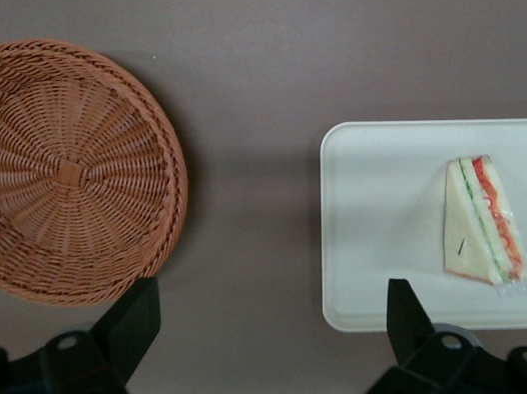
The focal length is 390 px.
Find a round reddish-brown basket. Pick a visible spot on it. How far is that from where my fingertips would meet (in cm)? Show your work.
Where the fingertips would meet: pixel (276, 283), depth ≈ 16.3 cm
Round reddish-brown basket: pixel (85, 171), depth ≈ 44.8 cm
Ahead = object depth - fingertip depth = 44.8 - 16.3 = 28.5 cm
Right of the fingertips ≈ -24.2 cm
Down from the fingertips ≈ -3.8 cm
Straight-line distance = √(ahead² + right² + down²) = √(28.5² + (-24.2)² + (-3.8)²) = 37.6 cm
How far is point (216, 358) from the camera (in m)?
0.512
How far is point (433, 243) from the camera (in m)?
0.479
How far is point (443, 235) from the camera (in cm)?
47.8
